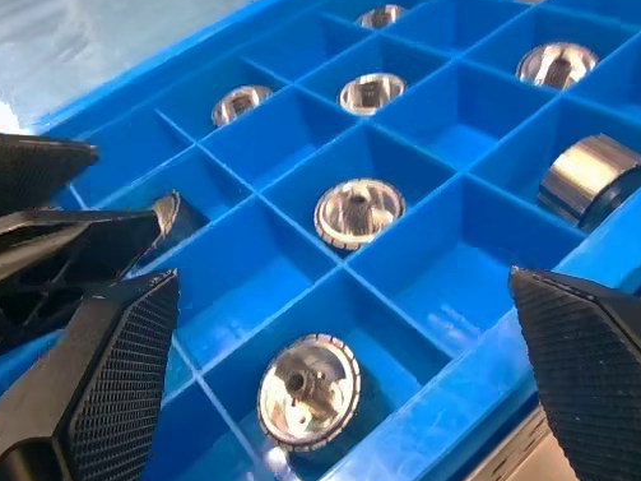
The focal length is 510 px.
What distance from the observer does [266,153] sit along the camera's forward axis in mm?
255

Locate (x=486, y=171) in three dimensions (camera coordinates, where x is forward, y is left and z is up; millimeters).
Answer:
(195, -63, 26)

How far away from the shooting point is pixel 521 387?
0.113 meters

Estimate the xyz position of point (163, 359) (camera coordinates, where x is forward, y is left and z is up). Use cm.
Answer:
(9.2, 2.9, -2.2)

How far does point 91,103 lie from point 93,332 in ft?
0.664

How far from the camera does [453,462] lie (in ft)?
0.359

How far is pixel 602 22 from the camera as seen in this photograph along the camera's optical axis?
229 millimetres

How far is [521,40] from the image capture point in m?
0.247

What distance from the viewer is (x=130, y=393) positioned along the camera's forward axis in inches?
2.95

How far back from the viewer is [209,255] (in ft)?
0.665

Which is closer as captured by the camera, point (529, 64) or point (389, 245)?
point (389, 245)

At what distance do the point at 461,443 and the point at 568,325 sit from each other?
37 millimetres

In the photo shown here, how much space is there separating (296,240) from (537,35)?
16.1cm

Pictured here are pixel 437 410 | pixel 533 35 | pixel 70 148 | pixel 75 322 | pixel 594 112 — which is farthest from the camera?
pixel 533 35

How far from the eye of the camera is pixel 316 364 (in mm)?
165

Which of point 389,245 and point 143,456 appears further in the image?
point 389,245

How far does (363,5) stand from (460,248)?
0.176m

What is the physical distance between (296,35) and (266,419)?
21.6 centimetres

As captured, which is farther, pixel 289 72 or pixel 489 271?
pixel 289 72

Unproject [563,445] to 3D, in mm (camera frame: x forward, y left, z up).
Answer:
(87, -40, -34)

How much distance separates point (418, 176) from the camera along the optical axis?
21.2 centimetres

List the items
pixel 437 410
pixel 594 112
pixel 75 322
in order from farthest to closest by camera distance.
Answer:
pixel 594 112 > pixel 437 410 > pixel 75 322

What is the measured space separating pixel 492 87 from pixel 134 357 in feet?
0.666
